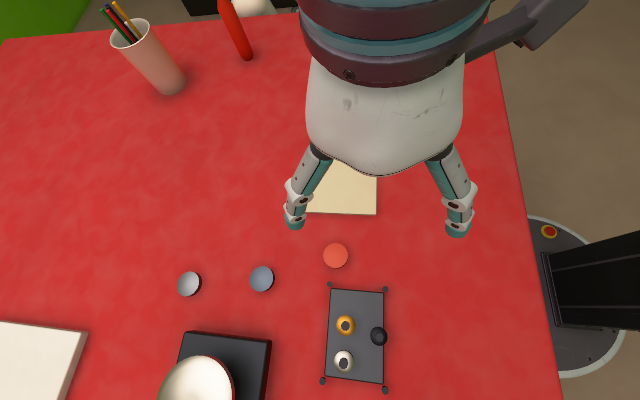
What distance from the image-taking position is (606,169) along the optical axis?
1202mm

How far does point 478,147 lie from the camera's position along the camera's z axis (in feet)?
1.700

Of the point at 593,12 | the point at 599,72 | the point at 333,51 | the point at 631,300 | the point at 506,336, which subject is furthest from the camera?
the point at 593,12

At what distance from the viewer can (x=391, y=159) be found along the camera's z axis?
0.109 m

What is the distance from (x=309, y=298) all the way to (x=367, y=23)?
451 mm

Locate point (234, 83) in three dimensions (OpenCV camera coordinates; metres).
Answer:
(-0.219, -0.299, 0.681)

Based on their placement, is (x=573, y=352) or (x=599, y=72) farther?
(x=599, y=72)

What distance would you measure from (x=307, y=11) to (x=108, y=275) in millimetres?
656

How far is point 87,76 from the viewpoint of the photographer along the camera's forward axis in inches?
30.70

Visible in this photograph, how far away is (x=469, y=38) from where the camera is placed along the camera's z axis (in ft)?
0.248

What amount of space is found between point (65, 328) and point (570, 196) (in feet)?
5.765

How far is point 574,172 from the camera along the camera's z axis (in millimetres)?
1218

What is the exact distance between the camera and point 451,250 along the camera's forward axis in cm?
45.6

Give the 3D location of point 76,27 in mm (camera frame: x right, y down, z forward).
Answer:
(-2087, -1478, 2275)

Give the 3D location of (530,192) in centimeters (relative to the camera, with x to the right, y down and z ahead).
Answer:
(96.3, -3.4, 121.4)

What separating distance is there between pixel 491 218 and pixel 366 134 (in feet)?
1.521

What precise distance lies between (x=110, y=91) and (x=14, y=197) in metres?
0.350

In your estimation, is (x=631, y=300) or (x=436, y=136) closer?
(x=436, y=136)

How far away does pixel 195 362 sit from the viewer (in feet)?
1.214

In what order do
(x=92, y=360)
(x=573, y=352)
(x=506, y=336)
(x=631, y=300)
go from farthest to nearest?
1. (x=573, y=352)
2. (x=631, y=300)
3. (x=92, y=360)
4. (x=506, y=336)

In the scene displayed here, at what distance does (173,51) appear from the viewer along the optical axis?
0.764 m

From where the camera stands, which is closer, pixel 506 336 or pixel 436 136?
pixel 436 136

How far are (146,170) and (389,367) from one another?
0.641 m
